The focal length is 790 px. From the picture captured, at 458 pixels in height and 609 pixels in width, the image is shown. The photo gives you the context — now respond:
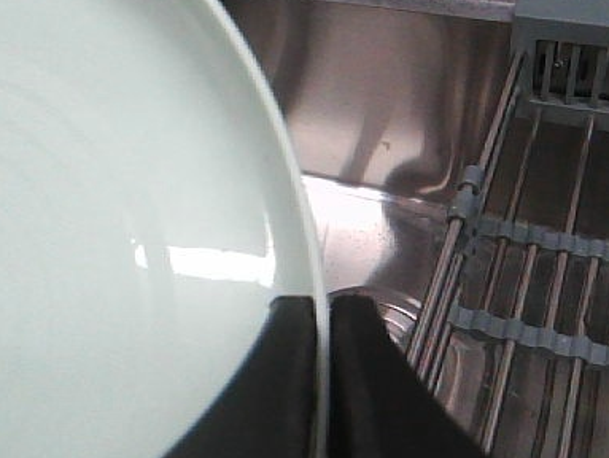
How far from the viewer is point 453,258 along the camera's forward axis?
403mm

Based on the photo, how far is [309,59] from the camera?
62.7 cm

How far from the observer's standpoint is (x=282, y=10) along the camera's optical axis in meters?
0.604

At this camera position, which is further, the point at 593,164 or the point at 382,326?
the point at 593,164

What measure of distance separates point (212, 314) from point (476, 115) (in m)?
0.479

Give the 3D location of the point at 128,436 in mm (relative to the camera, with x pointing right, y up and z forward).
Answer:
(-34, -40, 158)

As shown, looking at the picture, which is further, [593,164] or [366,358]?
[593,164]

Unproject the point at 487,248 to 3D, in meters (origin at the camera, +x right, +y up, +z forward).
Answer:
(0.107, -0.012, 0.463)

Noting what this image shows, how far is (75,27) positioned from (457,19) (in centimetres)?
43.1

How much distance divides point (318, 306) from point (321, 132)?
577 millimetres

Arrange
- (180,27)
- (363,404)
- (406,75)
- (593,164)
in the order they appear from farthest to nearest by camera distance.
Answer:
(406,75) > (593,164) > (180,27) > (363,404)

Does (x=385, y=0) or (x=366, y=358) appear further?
(x=385, y=0)

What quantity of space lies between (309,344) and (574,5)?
47.7 cm

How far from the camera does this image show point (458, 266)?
0.404 metres

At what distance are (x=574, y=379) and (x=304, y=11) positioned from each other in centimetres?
33.8

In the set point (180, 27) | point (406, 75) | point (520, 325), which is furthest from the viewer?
point (406, 75)

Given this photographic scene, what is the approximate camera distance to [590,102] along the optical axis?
0.542m

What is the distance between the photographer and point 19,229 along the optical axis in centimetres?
16.4

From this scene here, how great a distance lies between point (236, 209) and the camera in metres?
0.155

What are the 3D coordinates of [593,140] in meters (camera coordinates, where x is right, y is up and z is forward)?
(0.204, 0.062, 0.551)

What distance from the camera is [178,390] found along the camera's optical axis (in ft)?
0.511

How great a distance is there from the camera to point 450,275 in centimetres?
39.7

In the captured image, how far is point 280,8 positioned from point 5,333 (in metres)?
0.481
